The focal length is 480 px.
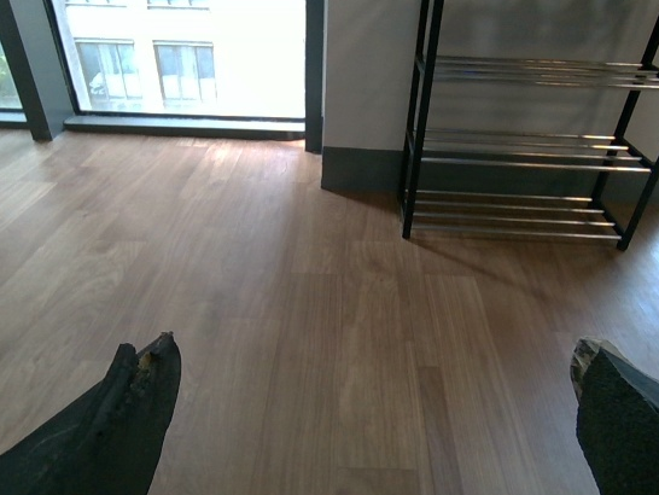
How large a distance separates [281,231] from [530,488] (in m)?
0.70

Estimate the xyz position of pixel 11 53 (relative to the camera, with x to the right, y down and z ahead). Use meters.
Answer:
(-0.963, -0.587, 1.443)

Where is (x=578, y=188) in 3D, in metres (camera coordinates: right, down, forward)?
(0.629, -0.148, 1.211)

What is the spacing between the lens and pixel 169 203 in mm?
1201

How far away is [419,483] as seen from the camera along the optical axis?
1.949 feet

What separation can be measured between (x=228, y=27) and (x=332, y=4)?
616 mm

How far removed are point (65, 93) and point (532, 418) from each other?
1691 millimetres

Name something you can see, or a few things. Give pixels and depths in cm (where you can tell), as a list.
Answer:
- grey strip (359, 170)
- brown wooden floor (245, 267): 96.3 cm

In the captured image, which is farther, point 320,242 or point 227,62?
point 227,62

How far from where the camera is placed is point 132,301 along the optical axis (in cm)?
87.0

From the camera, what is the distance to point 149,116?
1677 millimetres

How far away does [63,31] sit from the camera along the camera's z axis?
1.54m

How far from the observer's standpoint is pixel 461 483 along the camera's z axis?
59.5 centimetres

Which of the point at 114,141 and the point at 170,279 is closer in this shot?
the point at 170,279

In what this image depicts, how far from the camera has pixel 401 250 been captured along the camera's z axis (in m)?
1.02

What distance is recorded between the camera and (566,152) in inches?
45.12

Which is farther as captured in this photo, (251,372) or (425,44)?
(425,44)

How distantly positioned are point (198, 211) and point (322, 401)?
0.64m
